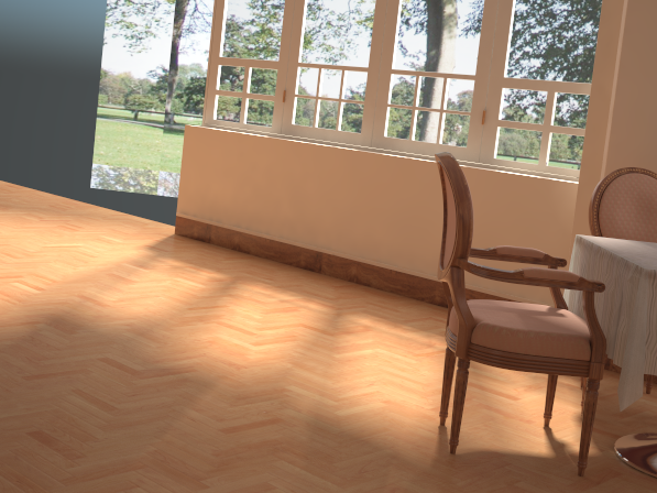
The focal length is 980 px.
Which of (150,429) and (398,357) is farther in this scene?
(398,357)

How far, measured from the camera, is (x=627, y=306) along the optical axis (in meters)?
2.82

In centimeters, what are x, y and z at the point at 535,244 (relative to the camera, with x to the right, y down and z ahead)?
(108, -1, 504)

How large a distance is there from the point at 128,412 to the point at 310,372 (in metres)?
0.88

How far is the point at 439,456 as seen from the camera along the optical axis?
3.03 meters

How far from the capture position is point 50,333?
403 centimetres

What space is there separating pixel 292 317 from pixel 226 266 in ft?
4.40

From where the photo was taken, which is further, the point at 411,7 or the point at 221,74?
the point at 221,74

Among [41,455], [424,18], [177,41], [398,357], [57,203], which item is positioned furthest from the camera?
[177,41]

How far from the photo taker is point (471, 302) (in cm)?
330

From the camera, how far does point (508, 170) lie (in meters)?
5.32

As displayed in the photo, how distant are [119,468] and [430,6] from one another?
12.4 feet

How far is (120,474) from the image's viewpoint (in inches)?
105

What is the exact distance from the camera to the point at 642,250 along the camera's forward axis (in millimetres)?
3188

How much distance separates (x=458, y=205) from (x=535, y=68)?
2.53 m

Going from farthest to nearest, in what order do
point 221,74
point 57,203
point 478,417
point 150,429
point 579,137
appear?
point 57,203 > point 221,74 > point 579,137 > point 478,417 > point 150,429

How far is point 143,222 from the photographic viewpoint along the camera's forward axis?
7640 mm

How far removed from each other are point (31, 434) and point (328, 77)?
12.7ft

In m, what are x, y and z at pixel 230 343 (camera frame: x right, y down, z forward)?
(-0.41, 0.41, 4.17)

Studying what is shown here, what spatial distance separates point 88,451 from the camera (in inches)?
110

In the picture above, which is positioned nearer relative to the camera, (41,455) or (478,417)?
(41,455)

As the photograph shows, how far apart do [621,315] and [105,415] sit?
162cm

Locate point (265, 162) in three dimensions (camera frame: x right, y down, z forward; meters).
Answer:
(-0.41, -0.56, 6.50)
